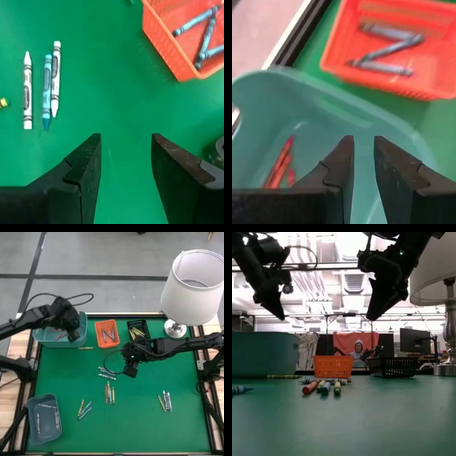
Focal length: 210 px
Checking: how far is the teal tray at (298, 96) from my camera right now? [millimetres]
About 207 millimetres.
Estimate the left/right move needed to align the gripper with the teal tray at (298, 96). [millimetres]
Estimate: 56 millimetres left.
